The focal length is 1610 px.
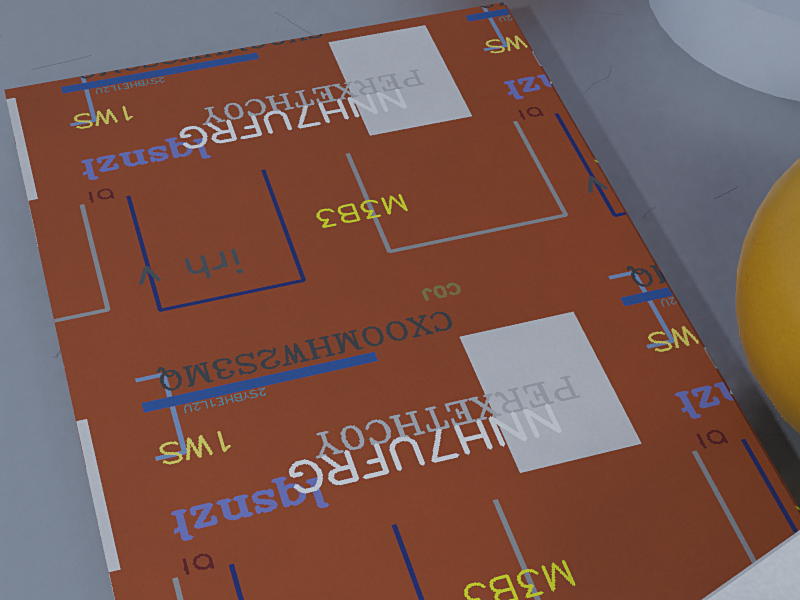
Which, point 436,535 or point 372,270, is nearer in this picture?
point 436,535

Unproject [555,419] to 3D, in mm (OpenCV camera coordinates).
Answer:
(31, 24, 320)

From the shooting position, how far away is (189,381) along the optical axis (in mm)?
325

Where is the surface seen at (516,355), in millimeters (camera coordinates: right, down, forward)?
(24, 11, 331)

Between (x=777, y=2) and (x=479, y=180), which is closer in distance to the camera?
(x=479, y=180)

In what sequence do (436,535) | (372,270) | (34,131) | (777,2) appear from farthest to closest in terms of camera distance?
(777,2), (34,131), (372,270), (436,535)

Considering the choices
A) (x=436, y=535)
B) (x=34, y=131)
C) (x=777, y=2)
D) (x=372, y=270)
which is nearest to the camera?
(x=436, y=535)

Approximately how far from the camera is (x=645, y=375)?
32.8cm

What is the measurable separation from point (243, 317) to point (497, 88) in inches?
3.73

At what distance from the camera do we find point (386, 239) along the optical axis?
13.94 inches

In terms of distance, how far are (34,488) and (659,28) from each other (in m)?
0.211

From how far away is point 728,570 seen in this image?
0.296 meters

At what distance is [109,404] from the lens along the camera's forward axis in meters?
0.321

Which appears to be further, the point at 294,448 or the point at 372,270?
the point at 372,270

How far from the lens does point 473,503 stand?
0.306 metres

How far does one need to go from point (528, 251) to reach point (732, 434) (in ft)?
0.206

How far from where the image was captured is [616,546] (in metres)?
0.299

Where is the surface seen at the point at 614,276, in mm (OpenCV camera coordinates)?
(46, -5, 347)

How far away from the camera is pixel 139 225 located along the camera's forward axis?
35.6 centimetres

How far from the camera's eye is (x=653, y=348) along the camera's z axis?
0.333 m

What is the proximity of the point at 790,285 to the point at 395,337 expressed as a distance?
0.269 ft

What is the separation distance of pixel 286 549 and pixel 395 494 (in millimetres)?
24

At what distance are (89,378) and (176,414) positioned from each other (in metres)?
0.021
